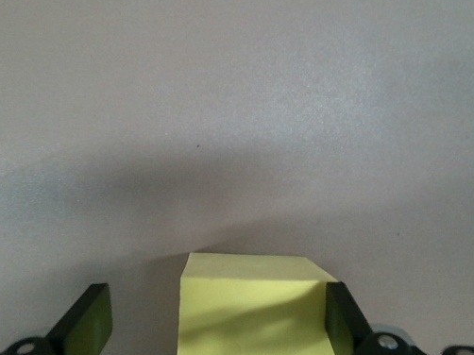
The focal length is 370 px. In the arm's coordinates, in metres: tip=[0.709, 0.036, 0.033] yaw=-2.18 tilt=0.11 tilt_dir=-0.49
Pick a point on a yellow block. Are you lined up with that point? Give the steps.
Yellow block: at (255, 318)
Going straight down, the gripper lands at: (218, 287)
Offset right in the image ≈ 0.016 m
Offset up in the image ≈ -0.007 m
Image right, in the arm's axes = (cos(yaw), sin(yaw)) = (cos(-2.18), sin(-2.18)) = (-0.572, -0.820)
Image up, in the arm's axes = (-sin(yaw), cos(yaw)) = (0.820, -0.572)
Move = offset right · image right + offset up · image up = 0.016 · (-0.572, -0.820) + (-0.007) · (0.820, -0.572) = (-0.015, -0.009) m
New position = tip + move = (0.709, 0.036) + (-0.015, -0.009) = (0.694, 0.027) m
Distance to move = √((-0.015)² + (-0.009)²) = 0.017 m
Lined up (within 0.02 m)? 0.017 < 0.02, so yes
